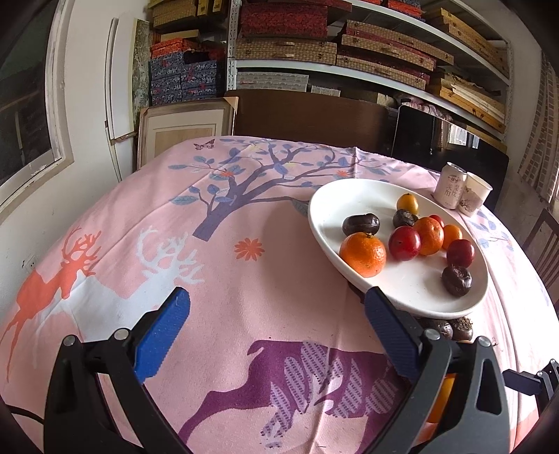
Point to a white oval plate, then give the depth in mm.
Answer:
(335,196), 290 mm

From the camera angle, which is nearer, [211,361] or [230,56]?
[211,361]

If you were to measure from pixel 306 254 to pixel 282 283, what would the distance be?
0.156ft

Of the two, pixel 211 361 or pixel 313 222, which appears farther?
pixel 313 222

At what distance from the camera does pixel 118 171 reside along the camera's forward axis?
3.454 feet

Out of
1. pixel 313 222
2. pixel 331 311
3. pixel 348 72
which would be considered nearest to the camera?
pixel 331 311

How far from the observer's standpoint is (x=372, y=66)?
80.0cm

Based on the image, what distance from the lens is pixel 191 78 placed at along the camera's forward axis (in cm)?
100.7

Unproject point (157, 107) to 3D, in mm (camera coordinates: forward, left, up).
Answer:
(1020, 735, 758)

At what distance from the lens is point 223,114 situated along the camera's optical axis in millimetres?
1006

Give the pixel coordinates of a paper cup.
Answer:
(475, 194)

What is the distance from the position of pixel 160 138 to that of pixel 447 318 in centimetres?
141.4

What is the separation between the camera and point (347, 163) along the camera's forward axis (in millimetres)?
454

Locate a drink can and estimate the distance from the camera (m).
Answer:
(452, 185), 0.325 m

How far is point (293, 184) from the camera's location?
0.361 meters

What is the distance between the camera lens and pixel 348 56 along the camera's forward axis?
0.800 metres

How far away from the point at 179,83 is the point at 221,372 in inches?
58.32

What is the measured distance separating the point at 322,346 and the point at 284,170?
1.099 ft

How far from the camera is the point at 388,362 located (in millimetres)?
133

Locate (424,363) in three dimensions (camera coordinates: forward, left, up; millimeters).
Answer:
(49, -50, -45)
